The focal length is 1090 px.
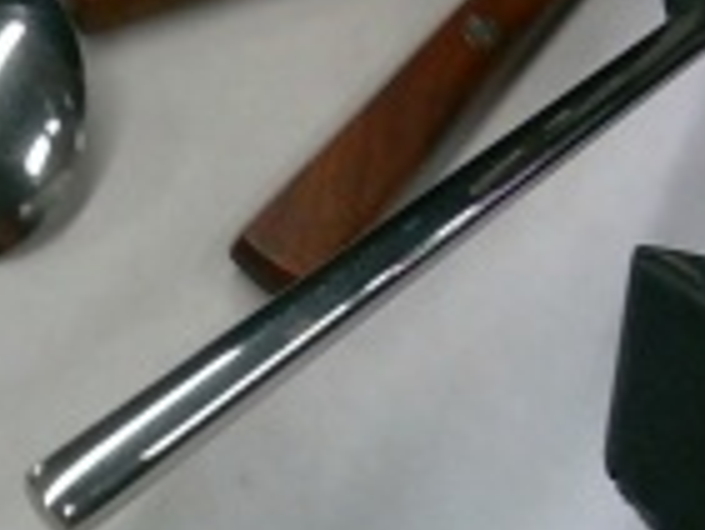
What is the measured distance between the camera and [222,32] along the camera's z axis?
20.2 centimetres

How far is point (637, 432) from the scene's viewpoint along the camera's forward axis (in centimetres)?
9.9

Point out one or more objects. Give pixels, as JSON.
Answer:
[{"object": "thin metal rod", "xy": [347, 292]}]

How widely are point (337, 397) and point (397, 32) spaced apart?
0.243 feet

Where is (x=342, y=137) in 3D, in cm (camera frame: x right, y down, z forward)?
(-0.2, -2.1, 18.3)

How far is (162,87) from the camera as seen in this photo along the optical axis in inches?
7.65

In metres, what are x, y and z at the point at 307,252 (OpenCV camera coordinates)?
(-0.008, -0.002, 0.171)

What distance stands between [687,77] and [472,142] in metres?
0.044

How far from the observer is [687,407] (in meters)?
0.092

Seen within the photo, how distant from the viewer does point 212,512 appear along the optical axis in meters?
0.160

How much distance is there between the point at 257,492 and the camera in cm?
16.3

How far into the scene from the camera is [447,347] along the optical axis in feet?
0.586

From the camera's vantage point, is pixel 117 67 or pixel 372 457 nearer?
pixel 372 457

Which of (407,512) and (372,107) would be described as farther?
(372,107)

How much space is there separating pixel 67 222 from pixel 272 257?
0.037 meters

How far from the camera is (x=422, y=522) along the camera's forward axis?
0.165 meters

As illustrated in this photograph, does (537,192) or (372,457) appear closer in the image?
(372,457)

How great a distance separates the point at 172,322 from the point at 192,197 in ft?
0.078
